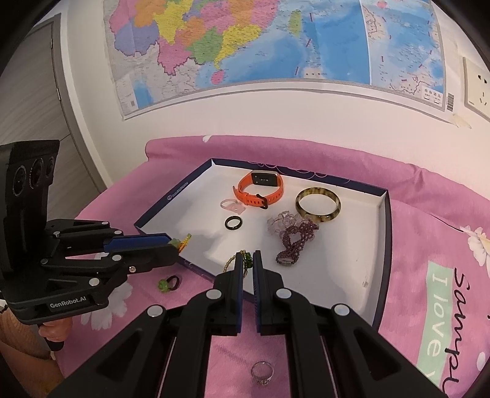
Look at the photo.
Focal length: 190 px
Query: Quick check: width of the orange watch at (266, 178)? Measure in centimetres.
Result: Close to 7.2 cm.
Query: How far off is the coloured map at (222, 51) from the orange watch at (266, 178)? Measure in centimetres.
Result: It comes to 26.4 cm.
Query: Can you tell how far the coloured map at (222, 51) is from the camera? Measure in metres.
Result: 0.256 m or so.
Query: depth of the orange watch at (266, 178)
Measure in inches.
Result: That's 11.0 in.
